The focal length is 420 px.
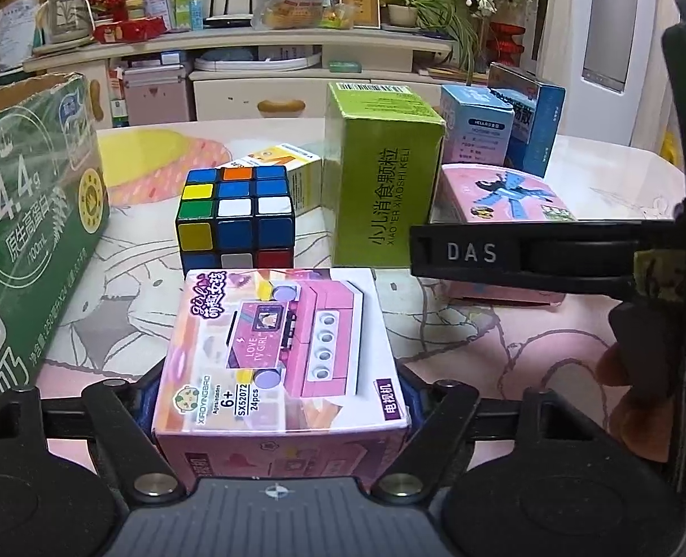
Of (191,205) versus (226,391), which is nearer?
(226,391)

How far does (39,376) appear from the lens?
0.476 feet

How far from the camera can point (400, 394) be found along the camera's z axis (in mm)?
105

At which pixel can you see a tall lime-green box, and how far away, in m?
[381,174], 0.189 m

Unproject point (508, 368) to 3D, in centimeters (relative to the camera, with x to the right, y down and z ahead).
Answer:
(7.5, 4.0, 17.5)

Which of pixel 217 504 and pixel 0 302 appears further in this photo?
pixel 0 302

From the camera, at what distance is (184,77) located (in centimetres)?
104.5

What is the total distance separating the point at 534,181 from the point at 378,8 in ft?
3.94

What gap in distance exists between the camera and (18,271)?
13.0 cm

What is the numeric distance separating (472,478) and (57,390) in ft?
0.53

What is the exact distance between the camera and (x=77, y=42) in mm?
963

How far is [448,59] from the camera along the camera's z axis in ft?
3.85

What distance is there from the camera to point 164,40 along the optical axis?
990mm

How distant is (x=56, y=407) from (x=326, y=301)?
0.08 m

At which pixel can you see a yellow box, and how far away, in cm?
(307, 184), 25.3 cm

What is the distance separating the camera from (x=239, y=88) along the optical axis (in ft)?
3.60

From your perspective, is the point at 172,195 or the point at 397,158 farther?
the point at 172,195

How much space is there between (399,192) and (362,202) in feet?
0.06

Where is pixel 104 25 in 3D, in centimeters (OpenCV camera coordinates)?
(-69.8, -77.4, 95.3)
